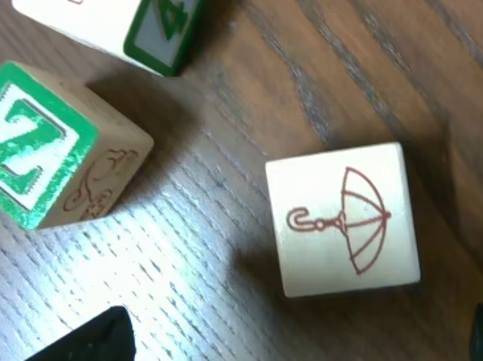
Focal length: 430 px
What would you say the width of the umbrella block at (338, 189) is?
29 mm
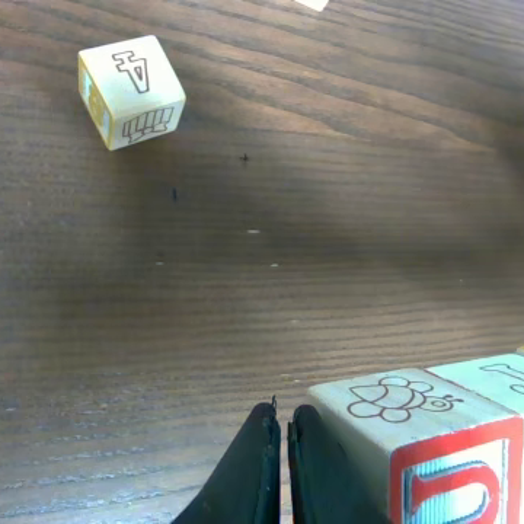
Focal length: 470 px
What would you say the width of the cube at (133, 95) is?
37 mm
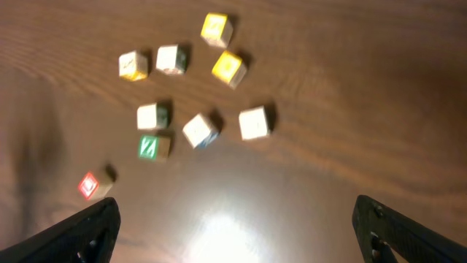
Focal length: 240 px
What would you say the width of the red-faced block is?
40 mm
